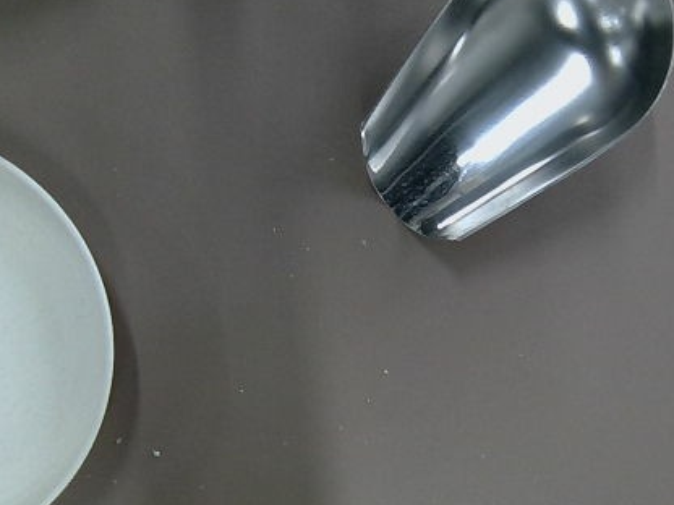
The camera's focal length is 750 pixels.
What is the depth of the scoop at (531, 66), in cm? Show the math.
True size ≈ 9.6 cm
Edge pixels: (449, 0), (620, 139)
Size in pixels = sqrt((620 - 449)^2 + (139 - 0)^2) = 220 px
Depth = focal length * true size / size in pixels = 750 * 9.6 / 220 = 32.7 cm
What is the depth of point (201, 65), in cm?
36.2
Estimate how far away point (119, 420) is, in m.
0.37
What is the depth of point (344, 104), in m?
0.36
